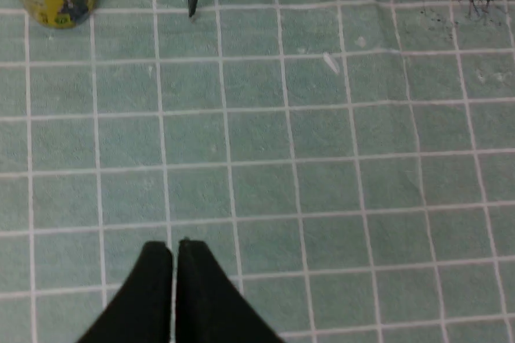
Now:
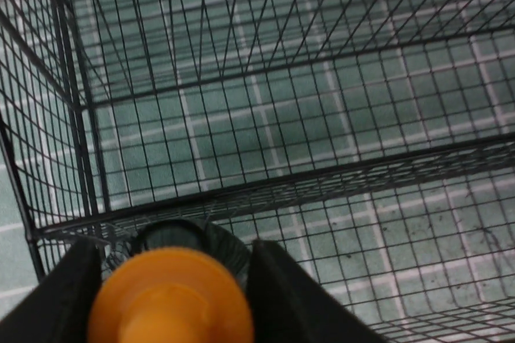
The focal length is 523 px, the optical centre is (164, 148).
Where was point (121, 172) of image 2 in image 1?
out of view
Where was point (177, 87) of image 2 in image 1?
out of view
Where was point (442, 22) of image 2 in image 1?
out of view
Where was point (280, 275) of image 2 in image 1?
on the gripper
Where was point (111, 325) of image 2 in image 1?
on the gripper
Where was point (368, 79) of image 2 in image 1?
out of view
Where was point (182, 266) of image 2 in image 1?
moved
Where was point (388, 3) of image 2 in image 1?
out of view
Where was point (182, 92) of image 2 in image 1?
out of view
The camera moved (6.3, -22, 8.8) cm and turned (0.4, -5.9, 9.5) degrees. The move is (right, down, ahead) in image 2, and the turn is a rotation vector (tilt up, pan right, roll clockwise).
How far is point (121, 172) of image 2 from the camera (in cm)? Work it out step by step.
Same point in image 1: out of view, so can't triangulate
Depth by eye ≈ 33.3 cm
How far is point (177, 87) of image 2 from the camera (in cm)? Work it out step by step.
Same point in image 1: out of view, so can't triangulate
Depth by eye ≈ 34.1 cm
